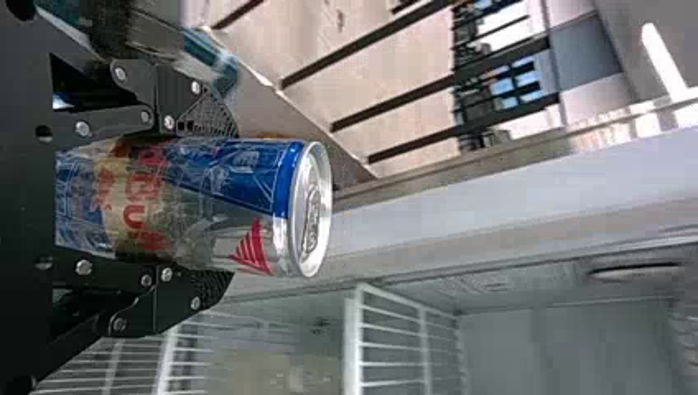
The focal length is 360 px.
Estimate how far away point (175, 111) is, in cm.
13.4
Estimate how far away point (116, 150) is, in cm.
13.8
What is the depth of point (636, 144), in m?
0.210
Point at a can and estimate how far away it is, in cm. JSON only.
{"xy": [200, 201], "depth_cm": 12.8}
